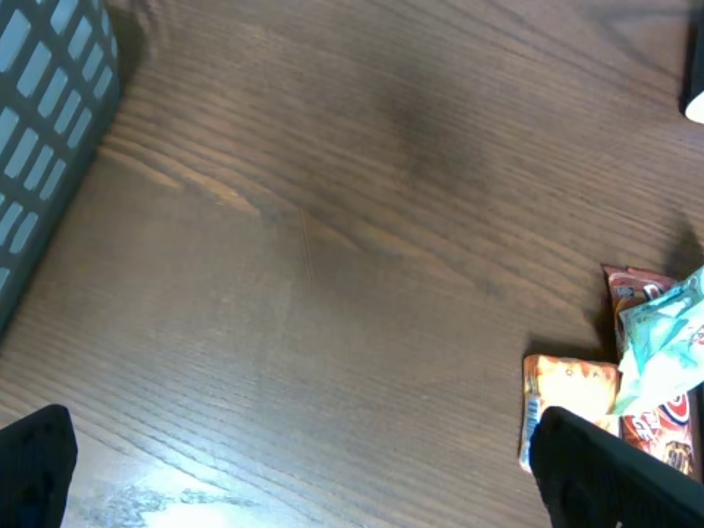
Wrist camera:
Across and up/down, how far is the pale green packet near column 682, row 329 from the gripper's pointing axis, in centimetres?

23.2 to the right; 9.0 down

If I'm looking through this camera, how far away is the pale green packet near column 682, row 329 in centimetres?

28.8

